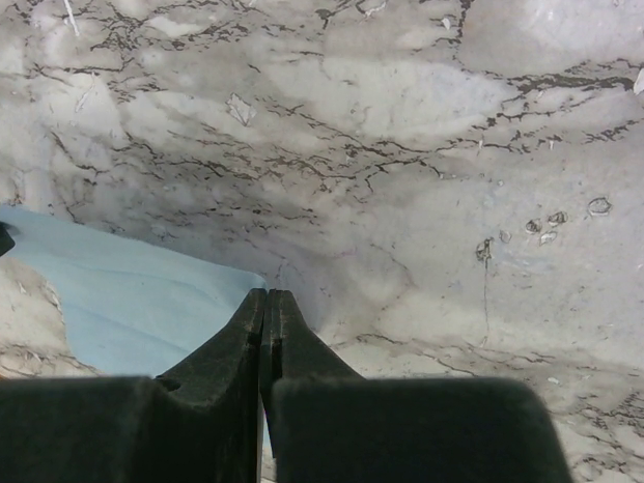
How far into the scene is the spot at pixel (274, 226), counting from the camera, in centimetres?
17.7cm.
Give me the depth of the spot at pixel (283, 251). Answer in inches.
7.1in.
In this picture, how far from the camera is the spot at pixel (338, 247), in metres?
0.174m.
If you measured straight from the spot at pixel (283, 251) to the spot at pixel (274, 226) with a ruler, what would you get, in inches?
0.4in.
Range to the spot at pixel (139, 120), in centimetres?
17.4cm.
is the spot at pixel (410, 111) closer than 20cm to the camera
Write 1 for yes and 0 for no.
1
